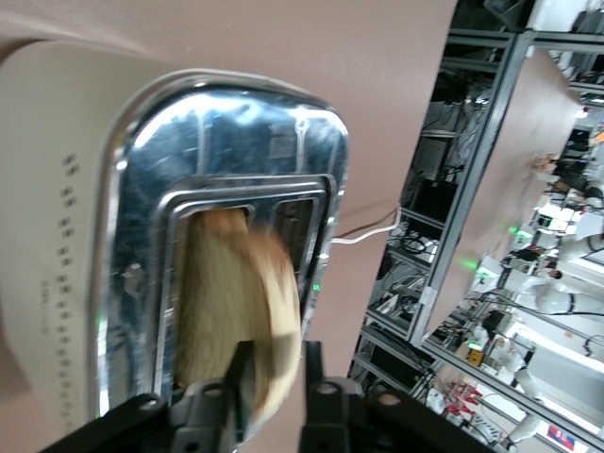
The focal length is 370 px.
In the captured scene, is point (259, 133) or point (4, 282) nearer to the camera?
point (259, 133)

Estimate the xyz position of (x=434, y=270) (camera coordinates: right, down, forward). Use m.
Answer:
(0.491, 0.160, 1.374)

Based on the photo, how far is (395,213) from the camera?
2.518 ft

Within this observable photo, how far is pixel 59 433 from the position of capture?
0.603 ft

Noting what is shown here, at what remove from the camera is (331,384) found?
0.118 meters

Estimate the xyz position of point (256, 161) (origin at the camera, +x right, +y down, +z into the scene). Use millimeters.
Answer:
(-21, -29, 162)

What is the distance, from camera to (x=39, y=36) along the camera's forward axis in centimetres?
23.0

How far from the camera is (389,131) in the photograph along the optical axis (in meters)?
0.615

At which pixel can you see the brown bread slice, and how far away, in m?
(231,302), 0.157 m

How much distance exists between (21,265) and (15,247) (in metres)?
0.013

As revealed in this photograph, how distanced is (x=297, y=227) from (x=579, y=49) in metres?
1.267

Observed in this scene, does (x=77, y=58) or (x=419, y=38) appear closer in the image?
(x=77, y=58)

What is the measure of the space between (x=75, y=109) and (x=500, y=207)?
182.4 centimetres

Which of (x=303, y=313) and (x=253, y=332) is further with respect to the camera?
(x=303, y=313)

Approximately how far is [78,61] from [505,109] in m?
1.244

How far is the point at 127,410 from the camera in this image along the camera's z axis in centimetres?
10.7

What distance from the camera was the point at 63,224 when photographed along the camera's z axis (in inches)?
5.75

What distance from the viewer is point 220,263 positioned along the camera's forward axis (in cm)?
15.6
